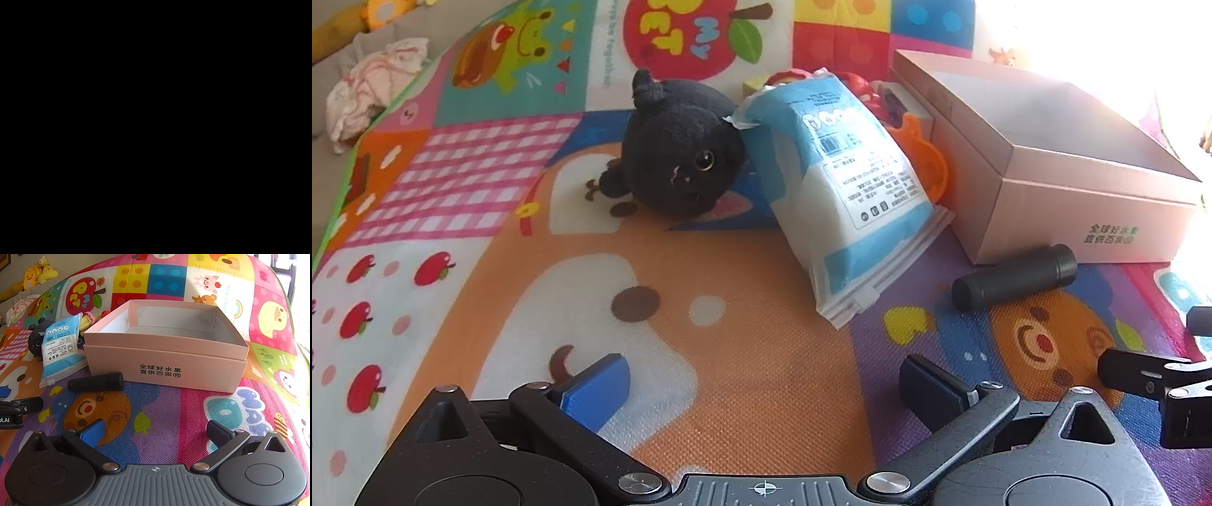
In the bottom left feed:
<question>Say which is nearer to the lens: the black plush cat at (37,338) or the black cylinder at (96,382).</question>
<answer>black cylinder</answer>
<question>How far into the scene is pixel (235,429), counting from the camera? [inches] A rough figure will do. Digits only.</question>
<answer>6</answer>
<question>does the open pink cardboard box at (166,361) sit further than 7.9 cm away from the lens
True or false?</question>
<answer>true</answer>
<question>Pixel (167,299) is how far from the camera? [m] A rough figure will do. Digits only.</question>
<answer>0.37</answer>
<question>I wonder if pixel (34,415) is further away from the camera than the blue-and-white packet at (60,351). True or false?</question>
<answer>false</answer>
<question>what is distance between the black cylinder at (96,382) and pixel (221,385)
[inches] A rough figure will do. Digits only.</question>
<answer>6</answer>
